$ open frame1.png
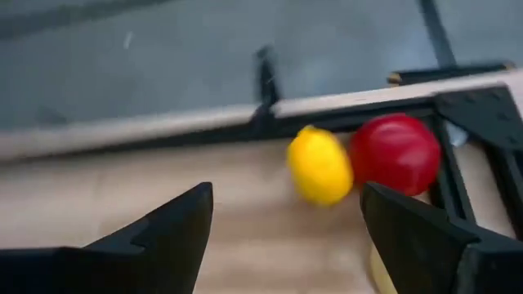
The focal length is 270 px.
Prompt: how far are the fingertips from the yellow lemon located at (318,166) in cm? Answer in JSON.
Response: {"estimate_cm": 11.1}

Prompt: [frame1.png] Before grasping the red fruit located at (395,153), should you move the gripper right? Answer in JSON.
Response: {"estimate": true}

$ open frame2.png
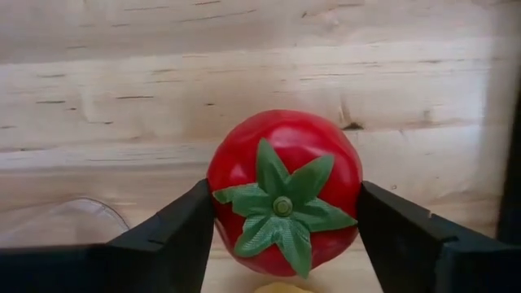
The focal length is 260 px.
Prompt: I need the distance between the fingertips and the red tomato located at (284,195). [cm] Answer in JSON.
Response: {"estimate_cm": 1.9}

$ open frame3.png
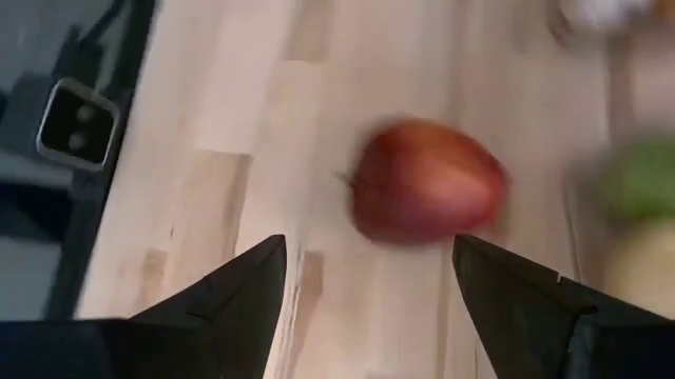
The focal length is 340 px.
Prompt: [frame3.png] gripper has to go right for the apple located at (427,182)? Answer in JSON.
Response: {"estimate": true}

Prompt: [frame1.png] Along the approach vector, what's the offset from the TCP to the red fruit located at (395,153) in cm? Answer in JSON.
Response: {"estimate_cm": 9.0}

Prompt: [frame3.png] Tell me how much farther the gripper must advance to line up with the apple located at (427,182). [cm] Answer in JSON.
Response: {"estimate_cm": 6.4}

